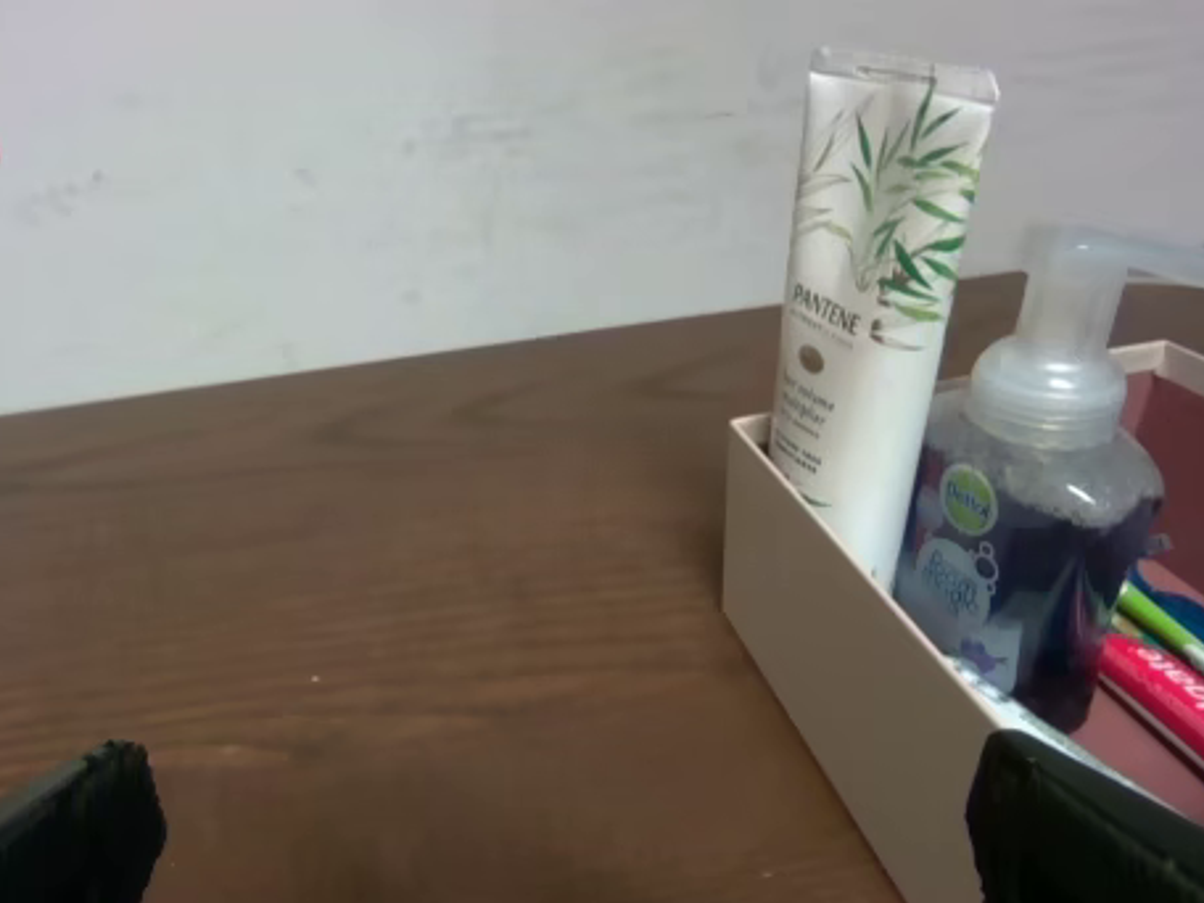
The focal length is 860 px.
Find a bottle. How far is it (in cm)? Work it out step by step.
Pixel: (1038, 497)
Edges: (973, 663), (1121, 237)
Size in the image = sqrt((1121 - 973)^2 + (663 - 237)^2) = 451 px
Physical size ≈ 14.2 cm
Distance from the camera = focal length * physical size / size in the image = 860 * 14.2 / 451 = 27.1 cm
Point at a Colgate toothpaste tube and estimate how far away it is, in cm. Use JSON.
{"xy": [1173, 698], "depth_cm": 28.1}
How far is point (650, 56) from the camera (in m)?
0.540
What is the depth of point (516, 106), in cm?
54.2
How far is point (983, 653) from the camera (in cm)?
28.8
